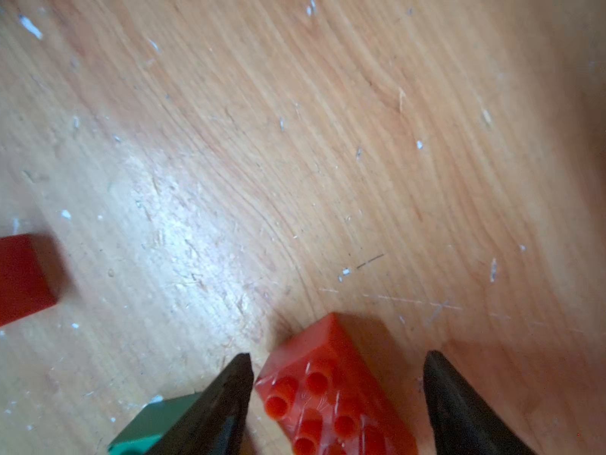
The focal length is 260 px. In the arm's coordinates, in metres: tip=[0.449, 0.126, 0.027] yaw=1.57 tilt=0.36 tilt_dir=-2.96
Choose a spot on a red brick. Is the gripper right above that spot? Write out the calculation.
Red brick: at (328, 394)
Going straight down, the gripper lands at: (340, 368)
Error right in the image ≈ -0.003 m
Error up in the image ≈ -0.002 m
Image right, in the arm's axes = (cos(yaw), sin(yaw)) = (cos(1.57), sin(1.57)) = (0.001, 1.000)
Image up, in the arm's axes = (-sin(yaw), cos(yaw)) = (-1.000, 0.001)
Move = error right · image right + error up · image up = -0.003 · (0.001, 1.000) + (-0.002) · (-1.000, 0.001) = (0.002, -0.003) m
Goal = tip + move = (0.449, 0.126) + (0.002, -0.003) = (0.451, 0.123) m
Length of the move = √(0.002² + (-0.003)²) = 0.004 m
Lined up (within 0.02 m)? 0.004 < 0.02, so yes
